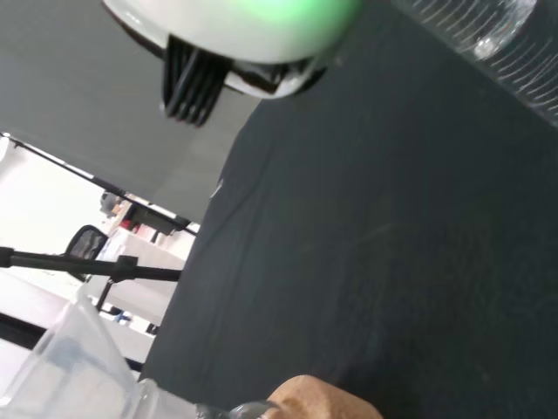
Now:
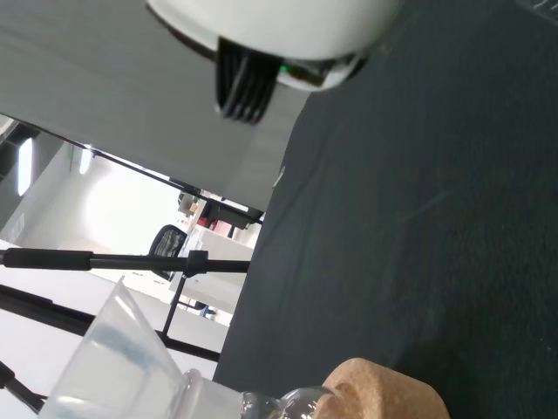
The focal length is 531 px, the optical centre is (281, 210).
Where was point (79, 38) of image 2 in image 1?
[16, 23]
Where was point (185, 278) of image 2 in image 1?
[111, 283]
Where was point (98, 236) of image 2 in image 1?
[8, 230]
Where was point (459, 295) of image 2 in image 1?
[402, 321]
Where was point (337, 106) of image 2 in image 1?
[284, 127]
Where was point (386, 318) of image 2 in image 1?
[329, 338]
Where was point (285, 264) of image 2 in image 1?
[222, 277]
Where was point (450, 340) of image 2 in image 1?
[392, 362]
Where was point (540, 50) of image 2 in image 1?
[487, 105]
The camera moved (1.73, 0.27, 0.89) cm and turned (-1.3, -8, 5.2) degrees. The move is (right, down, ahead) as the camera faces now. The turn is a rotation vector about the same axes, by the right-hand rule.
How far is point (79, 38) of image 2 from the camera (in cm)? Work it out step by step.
Same point in image 1: (16, 23)
Lens distortion: small
With the camera's turn undone = (16, 23) rotated by (1.3, 8, -5.2) degrees = (86, 41)
Disparity in x = 86 − 79 = 7 px, too small to triangulate
Depth by eye ≈ 156.5 cm
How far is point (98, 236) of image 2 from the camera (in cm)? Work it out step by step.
Same point in image 1: (8, 230)
Lens distortion: small
With the camera's turn undone = (8, 230) rotated by (1.3, 8, -5.2) degrees = (98, 237)
Disparity in y = 237 − 236 = 1 px, too small to triangulate
Depth by eye ≈ 573.3 cm
